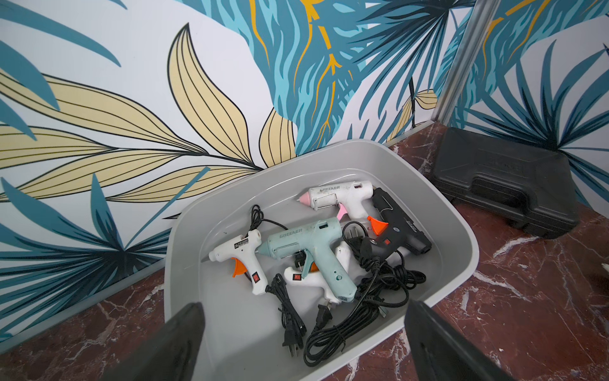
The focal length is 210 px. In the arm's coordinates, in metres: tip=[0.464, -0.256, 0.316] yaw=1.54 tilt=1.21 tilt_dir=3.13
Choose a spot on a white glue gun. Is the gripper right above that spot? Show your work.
White glue gun: at (238, 249)
Going straight down, the gripper lands at: (313, 367)
Offset right in the image ≈ -0.136 m
Offset up in the image ≈ 0.164 m
Image right, in the arm's axes = (cos(yaw), sin(yaw)) = (cos(1.54), sin(1.54)) = (0.031, 1.000)
Image up, in the arm's axes = (-sin(yaw), cos(yaw)) = (-1.000, 0.031)
Move = offset right · image right + offset up · image up = -0.136 · (0.031, 1.000) + 0.164 · (-1.000, 0.031) = (-0.168, -0.131) m
New position = tip + move = (0.464, -0.256) + (-0.168, -0.131) = (0.296, -0.387) m
Length of the move = √((-0.168)² + (-0.131)²) = 0.213 m
Lined up (within 0.02 m)? 0.213 ≥ 0.02, so no
